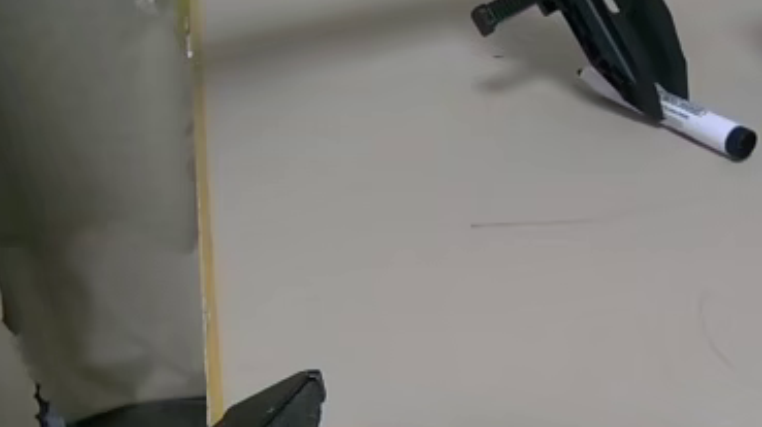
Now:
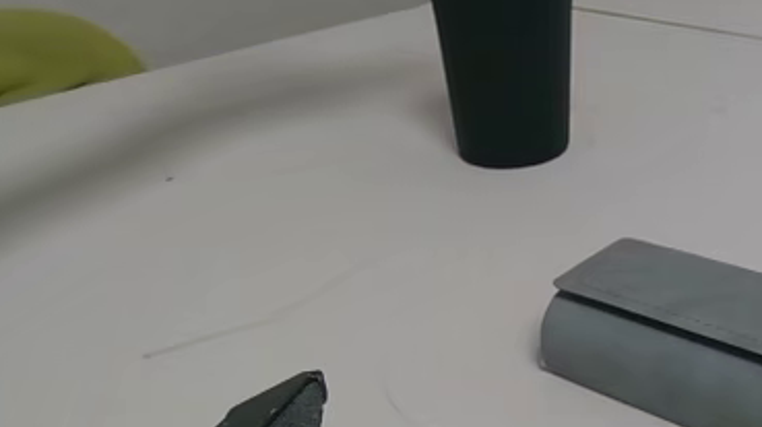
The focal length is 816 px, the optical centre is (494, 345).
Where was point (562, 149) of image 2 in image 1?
out of view
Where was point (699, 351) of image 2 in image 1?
out of view
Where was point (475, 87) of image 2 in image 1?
out of view
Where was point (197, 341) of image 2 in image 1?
[521, 224]
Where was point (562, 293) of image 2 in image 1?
out of view
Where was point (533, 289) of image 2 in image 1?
out of view
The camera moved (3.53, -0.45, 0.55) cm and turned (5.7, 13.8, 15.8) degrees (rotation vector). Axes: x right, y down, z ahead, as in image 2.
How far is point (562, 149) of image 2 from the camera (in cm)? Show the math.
In image 1: out of view, so can't triangulate
Estimated depth ≈ 39.8 cm
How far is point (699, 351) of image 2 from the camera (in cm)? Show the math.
In image 1: out of view, so can't triangulate
Estimated depth ≈ 20.9 cm
